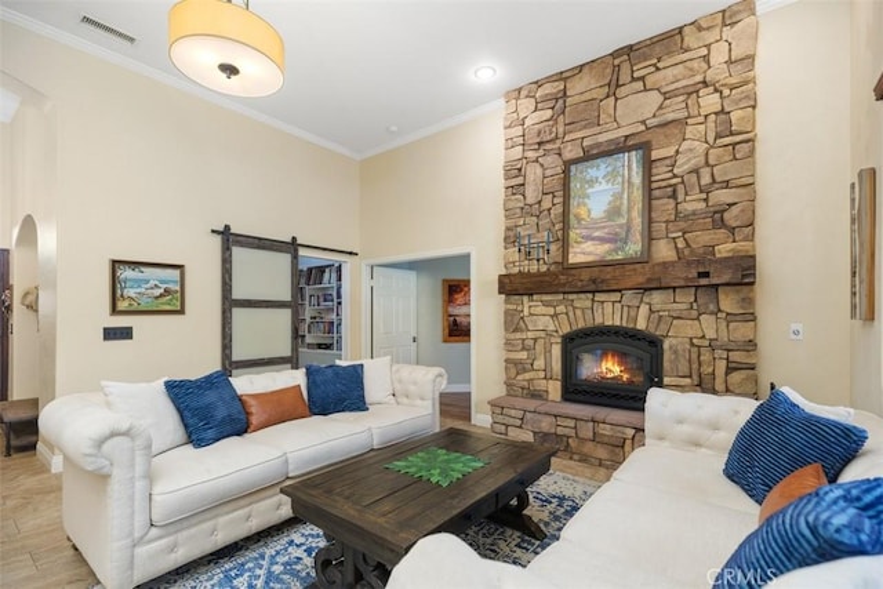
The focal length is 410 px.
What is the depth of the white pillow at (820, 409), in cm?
170.0
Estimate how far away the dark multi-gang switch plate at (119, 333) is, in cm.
367.8
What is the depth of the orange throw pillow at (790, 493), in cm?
132.6
